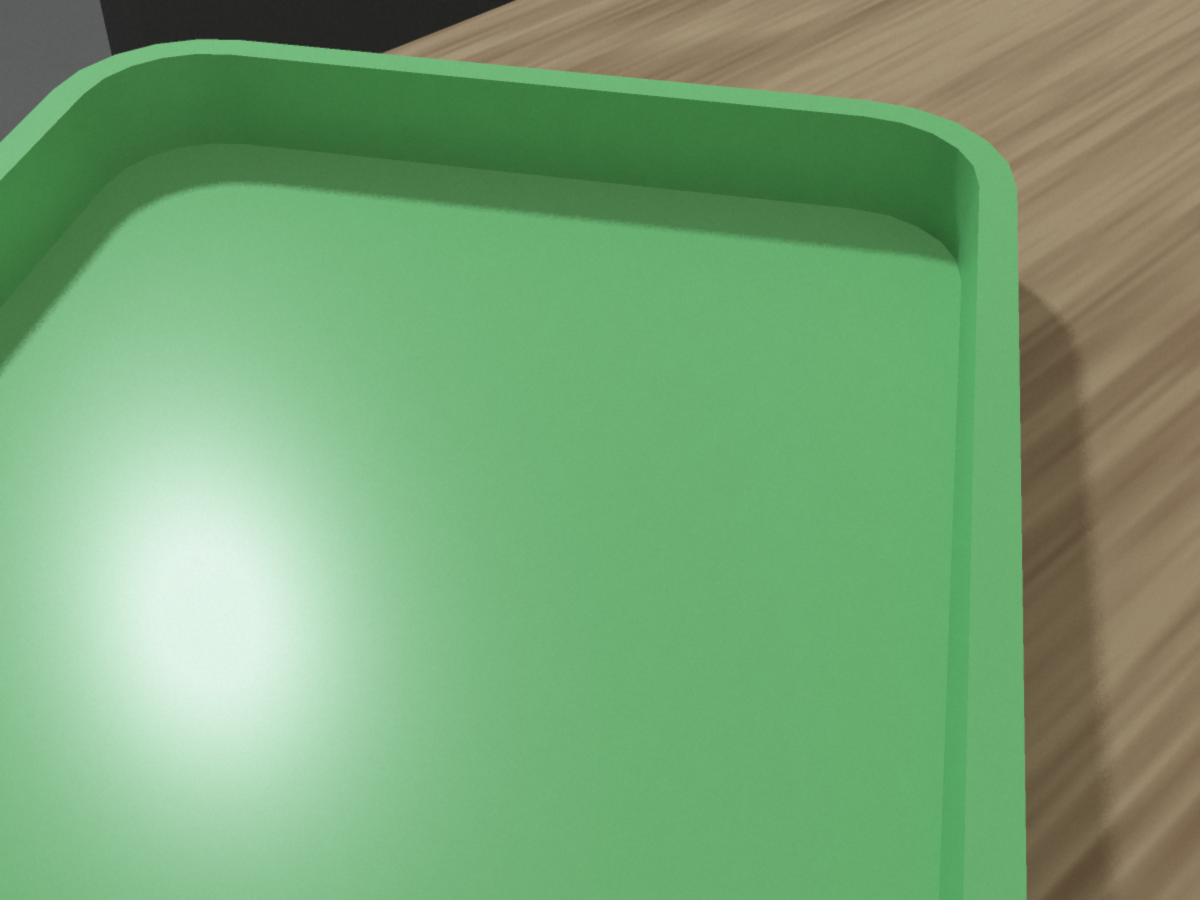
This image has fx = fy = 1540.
Depth estimate for point (545, 627), please. (in cm) A rough figure will do. Answer in JSON. -> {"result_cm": 26}
Depth estimate for point (844, 893), please. (in cm) A rough figure will do. Answer in JSON. -> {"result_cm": 22}
Depth estimate for point (532, 754), please. (in cm) A rough figure will do. Answer in JSON. -> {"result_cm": 24}
Depth estimate for point (877, 706), please. (in cm) A rough figure will do. Answer in JSON. -> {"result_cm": 25}
